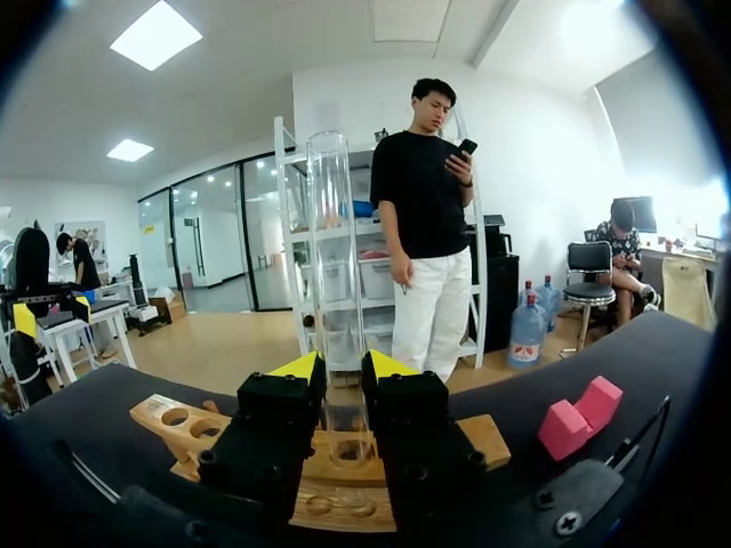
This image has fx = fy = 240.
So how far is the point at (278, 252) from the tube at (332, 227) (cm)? about 339.1 cm
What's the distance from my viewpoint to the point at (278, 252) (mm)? about 3327 mm
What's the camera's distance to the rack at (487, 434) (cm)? about 8.3 cm
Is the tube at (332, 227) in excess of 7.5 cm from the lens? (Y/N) Y
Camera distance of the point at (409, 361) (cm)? about 102.0 cm
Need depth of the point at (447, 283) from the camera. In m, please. about 1.007 m
